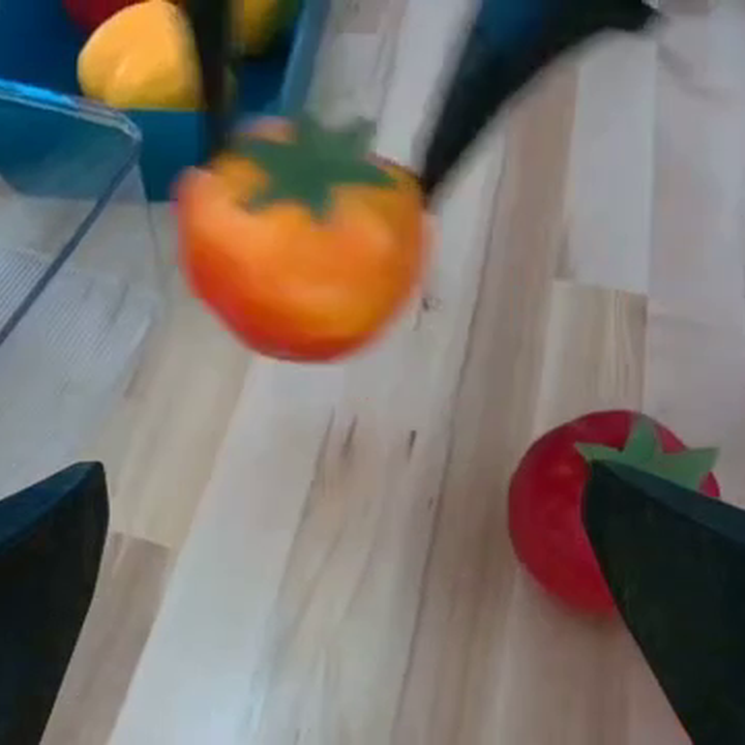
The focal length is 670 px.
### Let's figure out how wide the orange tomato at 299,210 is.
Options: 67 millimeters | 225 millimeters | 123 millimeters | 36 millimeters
67 millimeters

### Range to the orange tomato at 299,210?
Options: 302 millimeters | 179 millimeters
179 millimeters

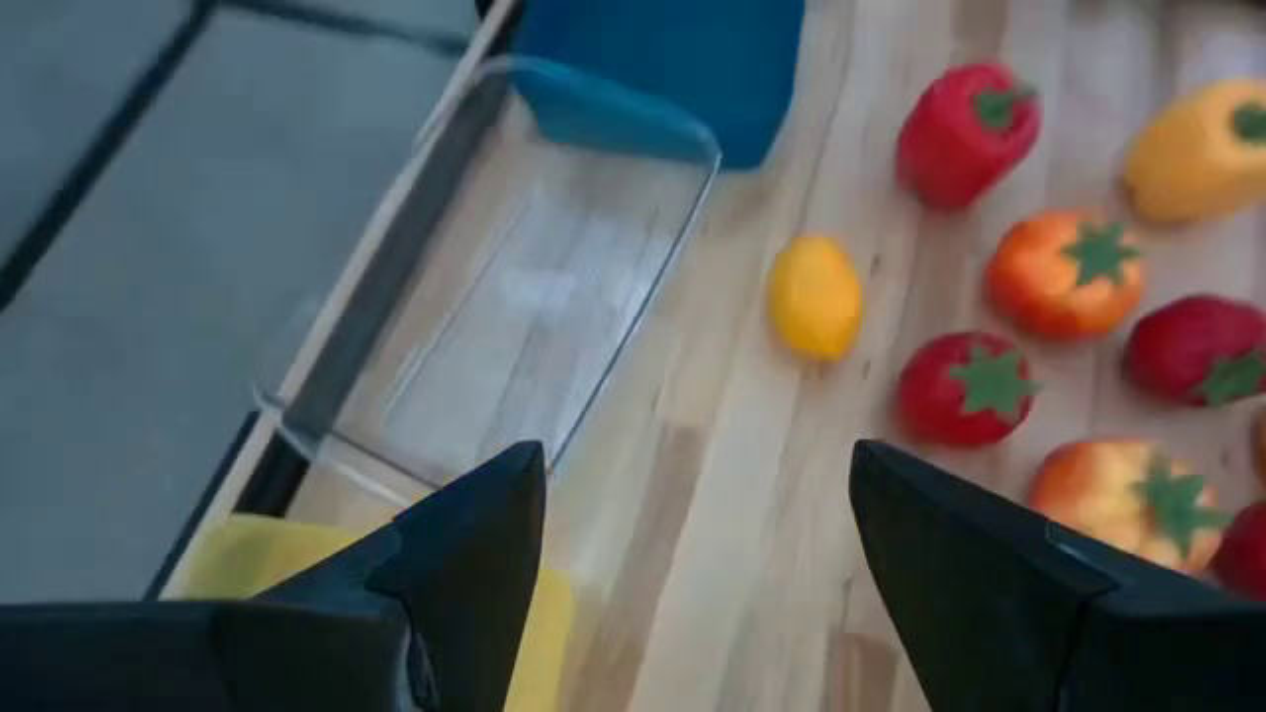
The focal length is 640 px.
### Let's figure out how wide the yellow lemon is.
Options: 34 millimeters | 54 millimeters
54 millimeters

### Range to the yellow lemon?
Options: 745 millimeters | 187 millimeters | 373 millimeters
373 millimeters

